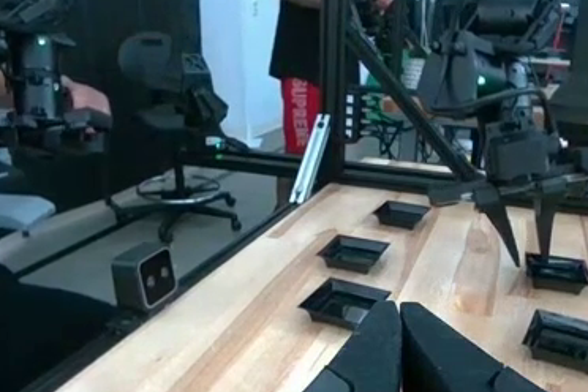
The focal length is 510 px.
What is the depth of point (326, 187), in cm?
82.2
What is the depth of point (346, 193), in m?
0.80
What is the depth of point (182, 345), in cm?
39.5
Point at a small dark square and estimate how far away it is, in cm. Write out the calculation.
Pixel: (400, 214)
Edge pixels: (377, 211), (420, 217)
Span in the image = √((420 - 377)² + (217 - 211)²) = 43 px
Actual span ≈ 5.9 cm
Distance from the camera = focal length × actual span / span in the image = 510 × 5.9 / 43 = 70.0 cm
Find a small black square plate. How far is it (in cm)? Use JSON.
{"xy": [340, 302], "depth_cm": 44.9}
